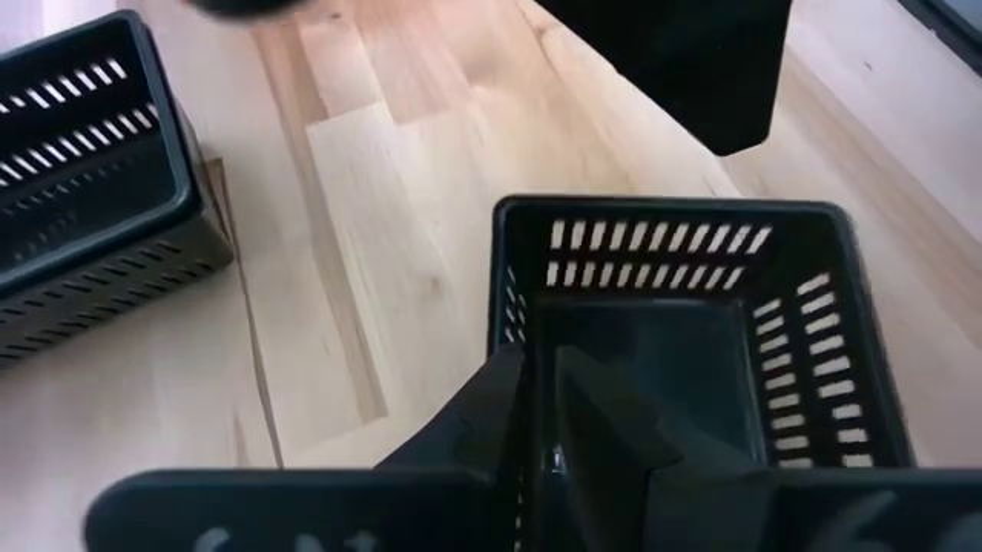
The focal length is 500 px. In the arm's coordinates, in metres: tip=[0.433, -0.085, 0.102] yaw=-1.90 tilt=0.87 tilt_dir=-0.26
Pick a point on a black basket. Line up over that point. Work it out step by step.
Black basket: at (100, 252)
Where the gripper would land: (542, 457)
Error right in the picture ≈ -0.166 m
Error up in the picture ≈ 0.066 m
Picture right, in the arm's axes = (cos(yaw), sin(yaw)) = (cos(-1.90), sin(-1.90)) = (-0.323, -0.946)
Picture up, in the arm's axes = (-sin(yaw), cos(yaw)) = (0.946, -0.323)
Move = error right × picture right + error up × picture up = -0.166 × (-0.323, -0.946) + 0.066 × (0.946, -0.323) = (0.116, 0.136) m
Target = tip + move = (0.433, -0.085) + (0.116, 0.136) = (0.549, 0.051) m
Length of the move = √(0.116² + 0.136²) = 0.179 m
Already lined up (within 0.02 m)? 0.179 ≥ 0.02, so no
